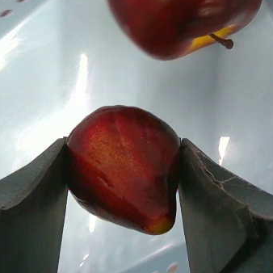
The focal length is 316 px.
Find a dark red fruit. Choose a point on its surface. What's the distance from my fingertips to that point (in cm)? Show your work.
Where the fingertips would meet: at (123, 142), depth ≈ 14.9 cm
Dark red fruit: at (123, 170), depth ≈ 11.1 cm
Ahead = object depth - fingertip depth = 11.1 - 14.9 = -3.8 cm
Right of the fingertips ≈ 0.1 cm
Down from the fingertips ≈ 0.6 cm
Straight-line distance = √(ahead² + right² + down²) = √((-3.8)² + 0.1² + 0.6²) = 3.8 cm
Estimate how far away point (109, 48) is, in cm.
20.6
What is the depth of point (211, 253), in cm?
9.0
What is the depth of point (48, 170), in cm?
10.4
